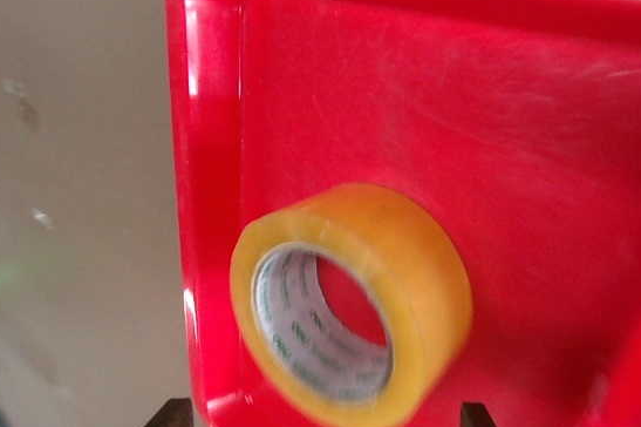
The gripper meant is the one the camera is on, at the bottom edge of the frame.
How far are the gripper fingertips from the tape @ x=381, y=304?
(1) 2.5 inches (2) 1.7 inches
2
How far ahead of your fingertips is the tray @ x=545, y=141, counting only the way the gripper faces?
0.5 inches
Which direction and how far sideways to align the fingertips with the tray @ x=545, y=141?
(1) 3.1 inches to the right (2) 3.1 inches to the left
1
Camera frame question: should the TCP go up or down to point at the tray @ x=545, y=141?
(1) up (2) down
1
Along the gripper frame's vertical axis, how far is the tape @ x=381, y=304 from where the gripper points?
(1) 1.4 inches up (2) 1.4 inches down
1
